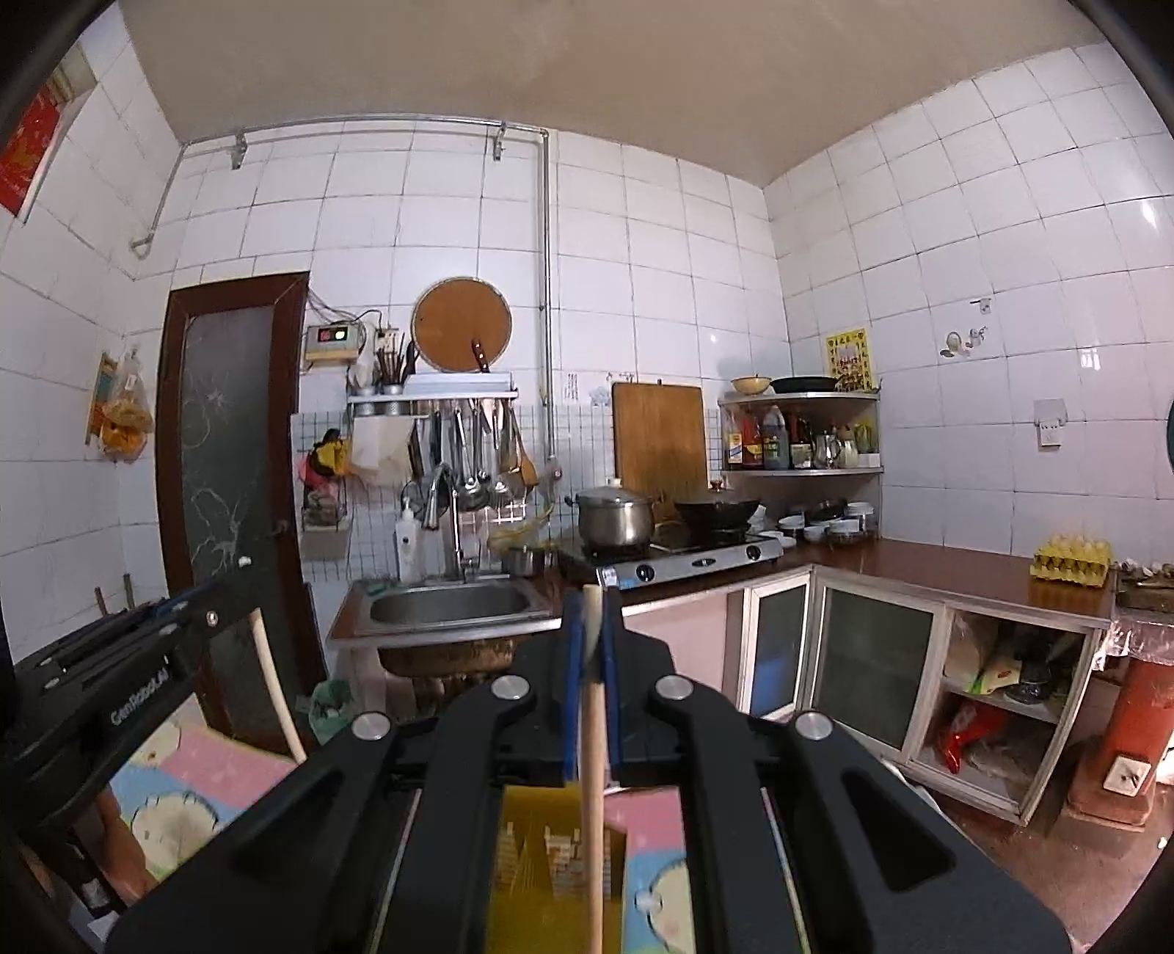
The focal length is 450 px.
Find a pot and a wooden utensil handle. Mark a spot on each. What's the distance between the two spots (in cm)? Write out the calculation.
Pot: pixel (616, 518), depth ≈ 136.3 cm
Wooden utensil handle: pixel (592, 808), depth ≈ 9.9 cm
Difference in the image plane ≈ 8.7 cm
Depth difference = 136.3 - 9.9 = 126.4 cm
Distance = √(difference in the image plane² + depth difference²) = √(8.7² + 126.4²) = 126.7 cm
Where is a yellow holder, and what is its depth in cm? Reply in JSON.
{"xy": [558, 867], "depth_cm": 25.9}
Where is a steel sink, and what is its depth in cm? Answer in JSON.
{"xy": [447, 606], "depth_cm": 120.8}
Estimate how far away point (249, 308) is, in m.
1.243
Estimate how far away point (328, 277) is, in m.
1.349
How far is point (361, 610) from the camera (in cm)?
111.7
